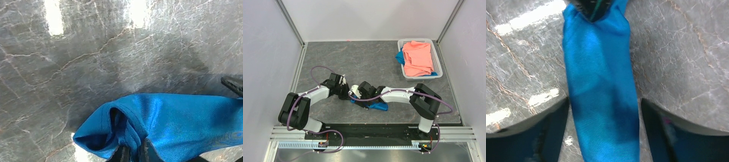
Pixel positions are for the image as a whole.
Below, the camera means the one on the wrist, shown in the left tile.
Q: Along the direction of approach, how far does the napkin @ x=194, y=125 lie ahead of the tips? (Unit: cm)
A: 1.9 cm
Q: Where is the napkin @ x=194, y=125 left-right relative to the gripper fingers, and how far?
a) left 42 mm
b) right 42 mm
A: b
